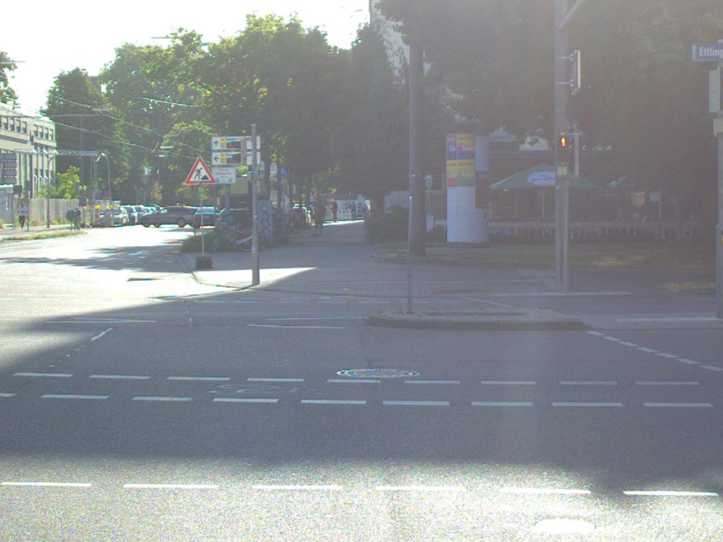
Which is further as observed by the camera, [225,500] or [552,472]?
[552,472]

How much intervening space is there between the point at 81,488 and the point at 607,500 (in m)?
2.94

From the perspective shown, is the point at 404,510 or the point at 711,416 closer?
the point at 404,510

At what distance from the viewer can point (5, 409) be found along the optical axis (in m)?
15.6

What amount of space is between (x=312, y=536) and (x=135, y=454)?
131 inches

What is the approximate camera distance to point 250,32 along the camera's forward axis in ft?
260

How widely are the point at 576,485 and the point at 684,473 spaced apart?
92cm

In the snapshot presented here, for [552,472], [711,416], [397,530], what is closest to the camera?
[397,530]

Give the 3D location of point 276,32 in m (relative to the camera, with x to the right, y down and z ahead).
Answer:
(-3.18, -8.82, 75.79)

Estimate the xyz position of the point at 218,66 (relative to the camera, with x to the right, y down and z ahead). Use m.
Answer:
(-5.37, -7.58, 76.33)

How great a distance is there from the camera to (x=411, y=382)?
60.2 feet

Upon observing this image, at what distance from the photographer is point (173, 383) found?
17.9 metres

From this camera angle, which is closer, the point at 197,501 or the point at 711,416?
the point at 197,501

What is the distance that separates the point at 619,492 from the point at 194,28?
224ft

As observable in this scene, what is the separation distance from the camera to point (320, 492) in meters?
11.4

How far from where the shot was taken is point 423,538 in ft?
32.7

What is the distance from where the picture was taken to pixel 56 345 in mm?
21860

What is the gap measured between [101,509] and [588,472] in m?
3.29

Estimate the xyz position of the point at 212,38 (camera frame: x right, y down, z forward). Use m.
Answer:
(-5.77, -8.92, 78.82)

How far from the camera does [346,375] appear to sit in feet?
61.7

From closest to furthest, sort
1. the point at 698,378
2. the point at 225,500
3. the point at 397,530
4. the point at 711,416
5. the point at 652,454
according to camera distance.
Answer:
the point at 397,530, the point at 225,500, the point at 652,454, the point at 711,416, the point at 698,378

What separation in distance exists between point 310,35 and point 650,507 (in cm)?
6574

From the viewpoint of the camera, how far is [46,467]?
12.3 m
